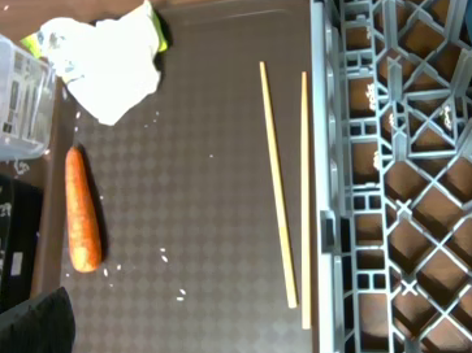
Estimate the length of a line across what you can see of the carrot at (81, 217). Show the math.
Physical size ≈ 13.5 cm
Edge pixels: (75, 147), (87, 272)
Apparent size = √((87 − 75)² + (272 − 147)²) = 126 px
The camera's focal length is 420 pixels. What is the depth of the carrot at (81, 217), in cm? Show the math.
Depth = focal length × physical size ÷ apparent size = 420 × 13.5 ÷ 126 = 45.0 cm
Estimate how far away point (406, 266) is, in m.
0.358
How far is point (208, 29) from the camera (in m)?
0.453
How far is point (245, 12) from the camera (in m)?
0.445
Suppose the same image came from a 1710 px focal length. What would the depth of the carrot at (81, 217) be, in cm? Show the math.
Depth = focal length × physical size ÷ apparent size = 1710 × 13.5 ÷ 126 = 183.2 cm
